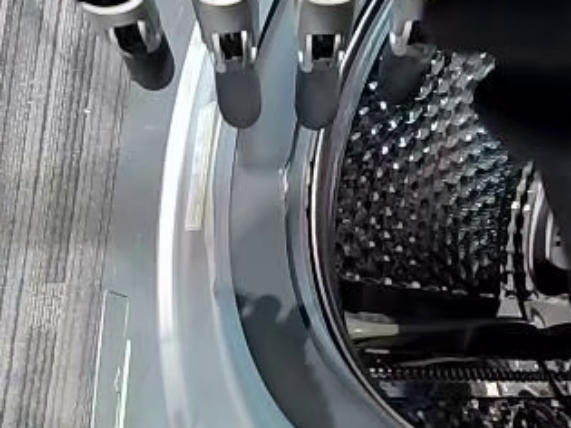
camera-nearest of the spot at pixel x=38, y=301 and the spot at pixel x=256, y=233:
The spot at pixel x=256, y=233
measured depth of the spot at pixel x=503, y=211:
62.7 centimeters
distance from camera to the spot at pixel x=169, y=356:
36.5 centimeters
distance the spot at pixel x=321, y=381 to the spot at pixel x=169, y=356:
12.7 centimeters
